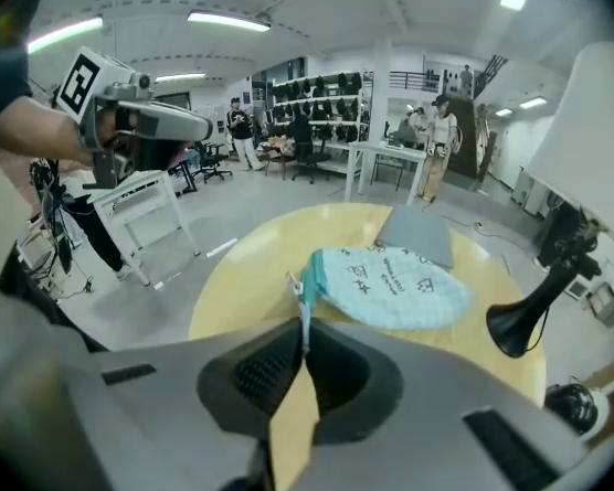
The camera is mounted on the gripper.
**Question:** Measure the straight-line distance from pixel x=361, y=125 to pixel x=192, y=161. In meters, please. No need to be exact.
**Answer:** Roughly 3.31 m in a straight line.

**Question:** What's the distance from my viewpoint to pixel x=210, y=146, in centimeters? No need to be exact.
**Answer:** Estimated at 261 cm.

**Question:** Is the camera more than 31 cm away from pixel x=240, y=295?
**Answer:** No

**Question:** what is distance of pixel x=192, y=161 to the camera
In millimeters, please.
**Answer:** Estimated at 2750 mm.

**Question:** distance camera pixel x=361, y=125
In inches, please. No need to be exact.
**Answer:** 91 in from the camera.

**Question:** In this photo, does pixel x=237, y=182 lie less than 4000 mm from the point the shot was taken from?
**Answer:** Yes

